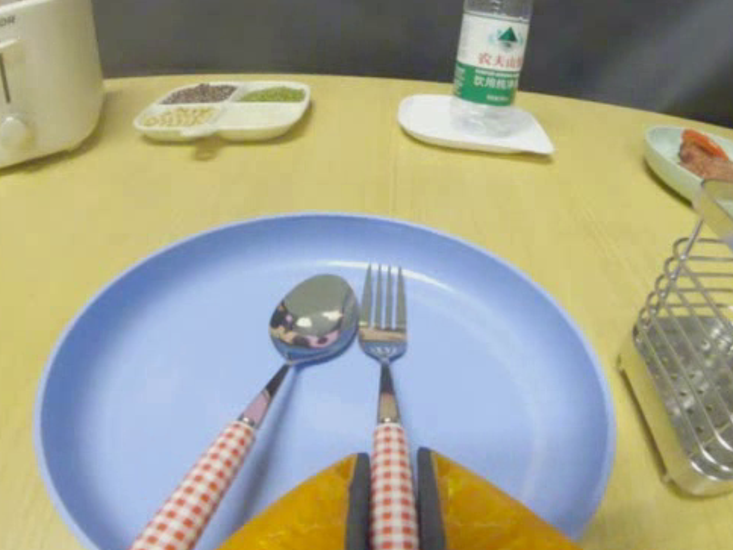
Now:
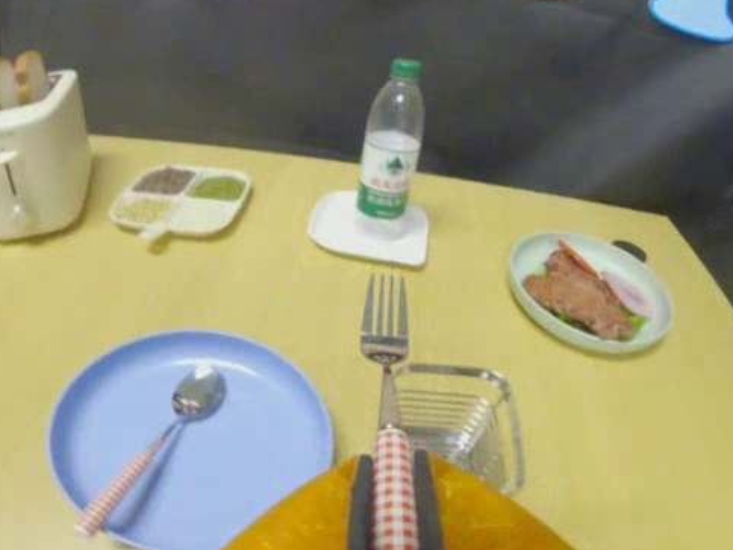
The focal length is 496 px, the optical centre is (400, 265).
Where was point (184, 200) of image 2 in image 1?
[230, 106]
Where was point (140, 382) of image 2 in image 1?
[206, 300]
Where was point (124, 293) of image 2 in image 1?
[164, 202]
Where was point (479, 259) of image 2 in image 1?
[603, 155]
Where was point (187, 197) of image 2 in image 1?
[233, 103]
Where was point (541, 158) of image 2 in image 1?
[615, 73]
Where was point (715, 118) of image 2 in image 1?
out of view
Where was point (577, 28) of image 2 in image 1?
out of view
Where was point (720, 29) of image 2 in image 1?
out of view
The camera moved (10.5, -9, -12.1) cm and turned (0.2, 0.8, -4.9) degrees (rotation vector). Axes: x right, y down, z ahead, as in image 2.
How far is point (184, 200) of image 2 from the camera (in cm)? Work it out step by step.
Same point in image 1: (230, 106)
Lens distortion: too large to triangulate
Estimated depth ≈ 52.9 cm
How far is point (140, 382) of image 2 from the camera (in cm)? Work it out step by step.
Same point in image 1: (206, 300)
Lens distortion: too large to triangulate
Estimated depth ≈ 32.6 cm
